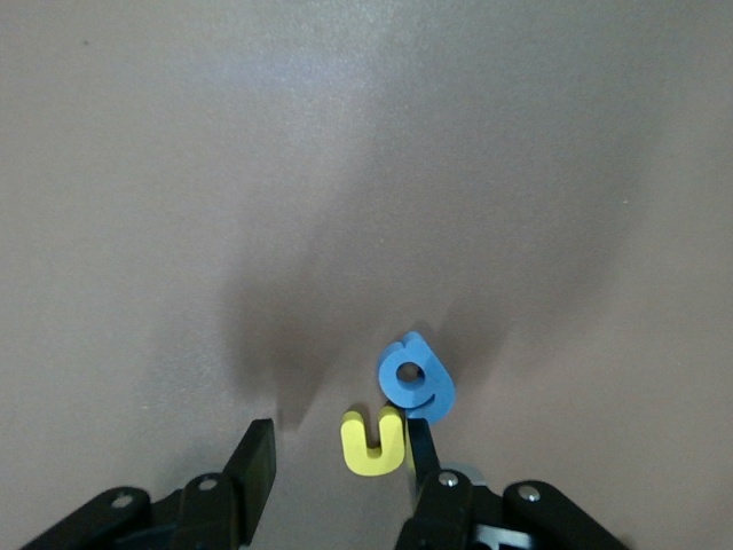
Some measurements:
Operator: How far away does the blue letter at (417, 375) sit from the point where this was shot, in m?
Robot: It's 0.173m away.
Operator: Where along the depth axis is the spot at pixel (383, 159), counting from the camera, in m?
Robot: 0.161m from the camera.
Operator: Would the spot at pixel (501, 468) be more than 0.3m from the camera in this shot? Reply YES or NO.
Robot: NO
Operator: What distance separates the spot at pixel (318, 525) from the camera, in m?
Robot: The depth is 0.182m.
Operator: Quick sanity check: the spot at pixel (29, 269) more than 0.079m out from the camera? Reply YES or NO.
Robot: YES
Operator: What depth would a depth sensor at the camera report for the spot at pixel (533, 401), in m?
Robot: The camera is 0.179m from the spot at pixel (533, 401).
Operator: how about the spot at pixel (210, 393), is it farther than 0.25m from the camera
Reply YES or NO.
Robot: NO
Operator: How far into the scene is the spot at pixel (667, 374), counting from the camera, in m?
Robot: Roughly 0.180m.
